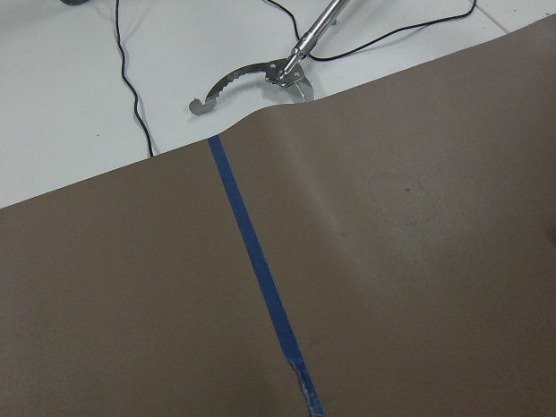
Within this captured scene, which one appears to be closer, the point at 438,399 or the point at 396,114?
the point at 438,399

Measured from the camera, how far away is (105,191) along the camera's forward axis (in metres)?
0.342

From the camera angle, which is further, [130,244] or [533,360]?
[130,244]

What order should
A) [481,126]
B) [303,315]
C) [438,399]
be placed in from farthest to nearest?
[481,126], [303,315], [438,399]

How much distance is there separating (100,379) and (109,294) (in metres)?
0.057

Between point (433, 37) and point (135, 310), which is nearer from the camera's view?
point (135, 310)

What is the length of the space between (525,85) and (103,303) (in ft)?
1.225

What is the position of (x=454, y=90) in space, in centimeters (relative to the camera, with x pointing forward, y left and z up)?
(35.4, -15.0, 10.0)

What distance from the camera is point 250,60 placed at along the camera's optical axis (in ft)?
1.883

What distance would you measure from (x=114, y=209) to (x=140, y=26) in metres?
0.435

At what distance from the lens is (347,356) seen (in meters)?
0.248

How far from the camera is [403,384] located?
23.6 centimetres

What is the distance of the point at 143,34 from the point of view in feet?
2.088

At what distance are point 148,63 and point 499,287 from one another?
0.534 metres

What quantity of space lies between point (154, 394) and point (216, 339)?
0.048 m

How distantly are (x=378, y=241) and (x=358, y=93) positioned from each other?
14.7 cm

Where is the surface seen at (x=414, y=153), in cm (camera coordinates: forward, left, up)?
(32.4, -10.6, 4.3)

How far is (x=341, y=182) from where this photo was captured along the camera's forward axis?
316 millimetres

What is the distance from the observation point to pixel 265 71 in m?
0.525

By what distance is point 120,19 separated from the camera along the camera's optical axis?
2.187ft

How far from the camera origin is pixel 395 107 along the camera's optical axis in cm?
35.1

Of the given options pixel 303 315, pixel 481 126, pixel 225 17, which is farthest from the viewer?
pixel 225 17

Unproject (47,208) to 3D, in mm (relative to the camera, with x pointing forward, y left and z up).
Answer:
(339, 187, 0)
